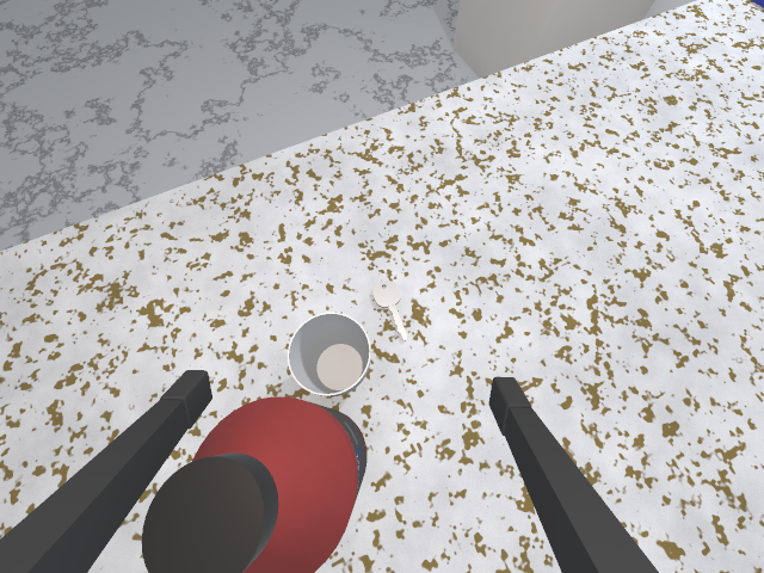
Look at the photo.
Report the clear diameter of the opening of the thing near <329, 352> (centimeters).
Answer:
5.1 cm.
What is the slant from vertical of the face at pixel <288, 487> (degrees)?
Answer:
31 degrees.
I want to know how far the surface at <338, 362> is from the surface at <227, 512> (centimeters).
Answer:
18.2 cm.
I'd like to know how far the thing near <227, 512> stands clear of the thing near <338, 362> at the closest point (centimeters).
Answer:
0.6 cm.
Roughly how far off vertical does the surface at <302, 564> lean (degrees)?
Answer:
31 degrees.
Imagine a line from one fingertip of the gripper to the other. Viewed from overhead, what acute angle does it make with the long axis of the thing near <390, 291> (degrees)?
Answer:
69 degrees.
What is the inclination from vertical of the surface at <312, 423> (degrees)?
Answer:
31 degrees.
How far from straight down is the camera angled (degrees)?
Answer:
22 degrees.
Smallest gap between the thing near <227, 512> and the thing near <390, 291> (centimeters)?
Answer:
7.3 cm.
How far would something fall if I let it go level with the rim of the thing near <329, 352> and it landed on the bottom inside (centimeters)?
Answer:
5.8 cm.
